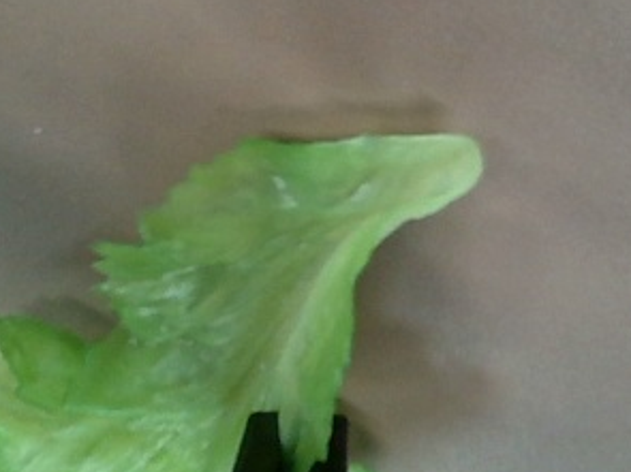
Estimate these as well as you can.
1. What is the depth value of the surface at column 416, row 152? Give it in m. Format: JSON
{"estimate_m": 0.135}
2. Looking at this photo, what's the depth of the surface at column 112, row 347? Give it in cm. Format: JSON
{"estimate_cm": 17.0}
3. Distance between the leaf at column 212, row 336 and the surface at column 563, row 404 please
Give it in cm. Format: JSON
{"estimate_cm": 6.9}
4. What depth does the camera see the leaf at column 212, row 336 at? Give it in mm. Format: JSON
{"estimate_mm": 152}
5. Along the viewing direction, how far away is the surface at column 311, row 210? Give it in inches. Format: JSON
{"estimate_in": 5.5}
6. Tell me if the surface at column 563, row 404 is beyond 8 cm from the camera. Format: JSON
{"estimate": true}
